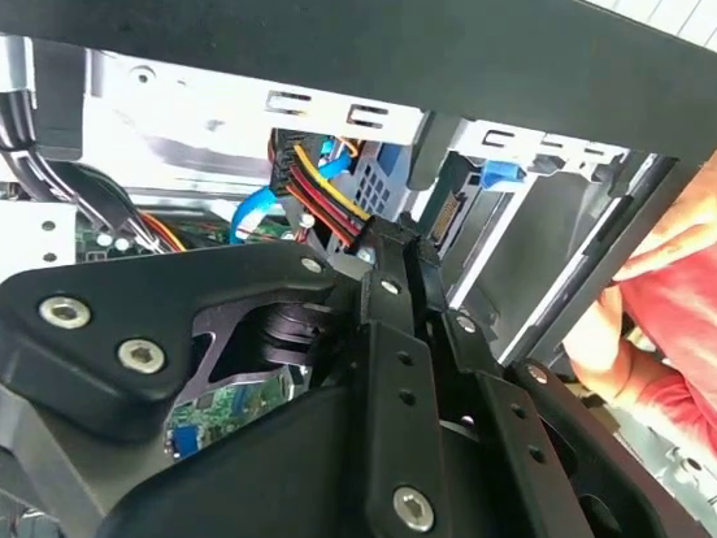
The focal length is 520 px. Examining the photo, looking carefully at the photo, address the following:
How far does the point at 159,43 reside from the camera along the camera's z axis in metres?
0.102

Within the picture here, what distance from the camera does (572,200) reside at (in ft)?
0.782

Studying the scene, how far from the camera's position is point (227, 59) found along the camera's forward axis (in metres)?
0.109

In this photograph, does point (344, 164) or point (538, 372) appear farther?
point (344, 164)

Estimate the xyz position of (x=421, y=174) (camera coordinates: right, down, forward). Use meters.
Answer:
(0.019, -0.028, 0.156)

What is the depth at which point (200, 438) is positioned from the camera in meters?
0.465

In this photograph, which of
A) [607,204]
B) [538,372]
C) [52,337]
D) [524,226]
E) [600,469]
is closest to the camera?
[52,337]

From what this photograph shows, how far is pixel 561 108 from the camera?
0.156 meters

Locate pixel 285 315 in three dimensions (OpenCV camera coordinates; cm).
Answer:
(-1.6, 1.0, 11.3)

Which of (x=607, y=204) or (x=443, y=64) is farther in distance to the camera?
(x=607, y=204)

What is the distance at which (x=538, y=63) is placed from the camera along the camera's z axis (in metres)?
0.141

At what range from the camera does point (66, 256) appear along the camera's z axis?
0.136 meters

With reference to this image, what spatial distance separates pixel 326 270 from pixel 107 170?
9.05 inches

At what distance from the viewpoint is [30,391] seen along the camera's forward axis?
2.69 inches

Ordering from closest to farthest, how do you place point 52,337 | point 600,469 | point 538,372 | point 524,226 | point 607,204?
point 52,337 → point 600,469 → point 538,372 → point 607,204 → point 524,226

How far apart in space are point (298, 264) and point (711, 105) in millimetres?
164

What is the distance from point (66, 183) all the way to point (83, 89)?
63 mm

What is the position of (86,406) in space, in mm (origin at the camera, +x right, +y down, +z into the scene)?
(-36, 18, 68)

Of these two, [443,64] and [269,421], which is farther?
[443,64]

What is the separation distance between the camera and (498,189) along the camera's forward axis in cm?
18.4

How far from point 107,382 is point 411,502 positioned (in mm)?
43

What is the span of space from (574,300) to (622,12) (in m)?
0.248
